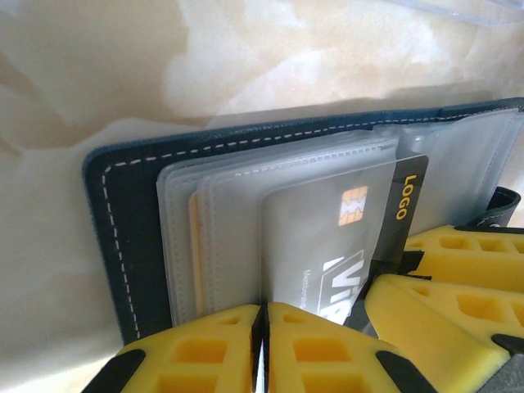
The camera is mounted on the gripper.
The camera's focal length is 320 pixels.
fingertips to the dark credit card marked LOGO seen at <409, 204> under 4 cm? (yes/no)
No
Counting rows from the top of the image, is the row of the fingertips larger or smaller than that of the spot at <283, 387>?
Smaller
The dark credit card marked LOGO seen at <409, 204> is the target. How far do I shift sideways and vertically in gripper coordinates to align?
Right by 4.6 cm; up by 2.7 cm
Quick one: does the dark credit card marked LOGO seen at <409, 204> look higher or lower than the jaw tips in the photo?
Higher
